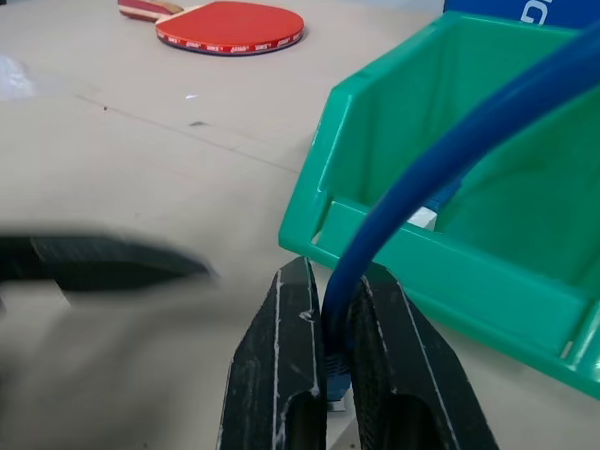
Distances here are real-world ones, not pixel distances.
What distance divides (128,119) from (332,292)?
27.4 centimetres

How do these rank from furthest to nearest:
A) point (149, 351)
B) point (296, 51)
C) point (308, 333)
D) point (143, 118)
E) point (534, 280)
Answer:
point (296, 51) → point (143, 118) → point (149, 351) → point (534, 280) → point (308, 333)

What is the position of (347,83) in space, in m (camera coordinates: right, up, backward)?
(0.019, 0.056, -0.155)

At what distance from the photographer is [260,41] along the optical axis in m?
0.395

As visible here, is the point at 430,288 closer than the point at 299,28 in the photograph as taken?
Yes

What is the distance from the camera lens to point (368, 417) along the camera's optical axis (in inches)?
2.53

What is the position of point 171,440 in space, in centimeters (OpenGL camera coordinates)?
(-4.2, -7.0, -12.4)

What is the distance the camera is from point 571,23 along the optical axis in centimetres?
30.2

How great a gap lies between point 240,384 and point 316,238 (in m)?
0.089

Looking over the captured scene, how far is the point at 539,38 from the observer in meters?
0.217

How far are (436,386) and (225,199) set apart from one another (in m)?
0.178

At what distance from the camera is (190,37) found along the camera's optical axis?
0.399m

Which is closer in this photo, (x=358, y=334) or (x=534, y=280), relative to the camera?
(x=358, y=334)

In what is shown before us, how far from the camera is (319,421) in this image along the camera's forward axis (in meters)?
0.058

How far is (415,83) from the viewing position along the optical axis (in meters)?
0.196

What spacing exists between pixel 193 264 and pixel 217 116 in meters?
0.190

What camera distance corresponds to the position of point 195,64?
0.377 meters

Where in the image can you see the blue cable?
[455, 148]
